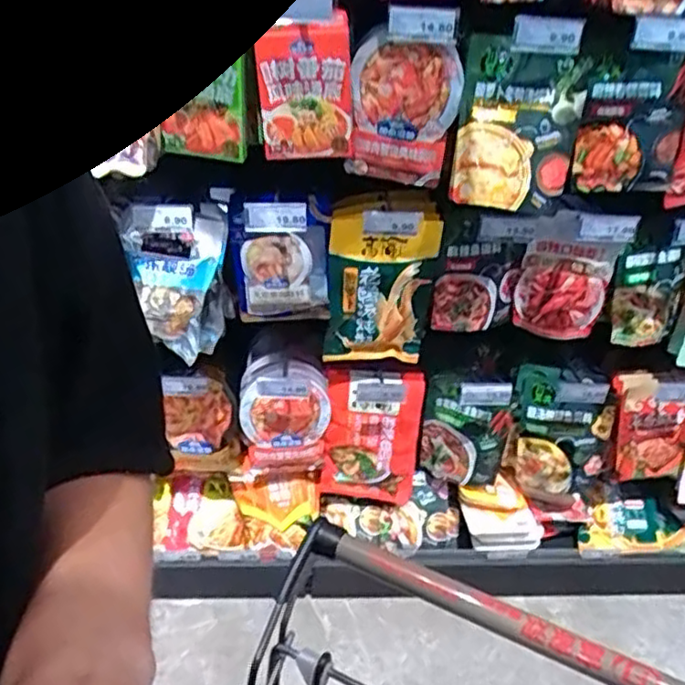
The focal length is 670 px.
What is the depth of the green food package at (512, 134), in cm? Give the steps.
Edge pixels: (509, 36), (483, 208)
Actual size ≈ 25.8 cm
Size in pixels = √((509 - 483)² + (208 - 36)²) = 174 px
Depth = focal length · actual size / size in pixels = 670 · 25.8 / 174 = 99.3 cm
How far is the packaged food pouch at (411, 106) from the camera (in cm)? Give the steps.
Edge pixels: (417, 37), (389, 180)
Actual size ≈ 22.4 cm
Size in pixels = √((417 - 389)² + (180 - 37)²) = 146 px
Depth = focal length · actual size / size in pixels = 670 · 22.4 / 146 = 102.8 cm
